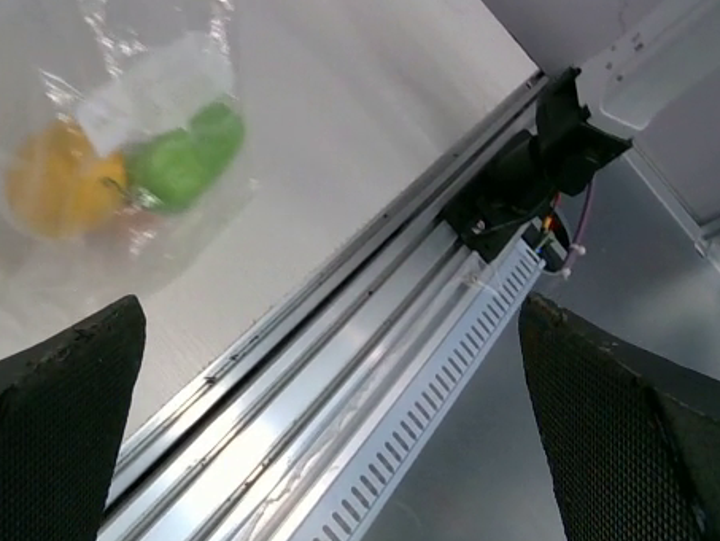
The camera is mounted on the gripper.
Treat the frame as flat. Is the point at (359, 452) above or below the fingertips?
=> below
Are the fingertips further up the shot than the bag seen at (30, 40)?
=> no
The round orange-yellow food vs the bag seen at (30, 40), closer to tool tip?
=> the round orange-yellow food
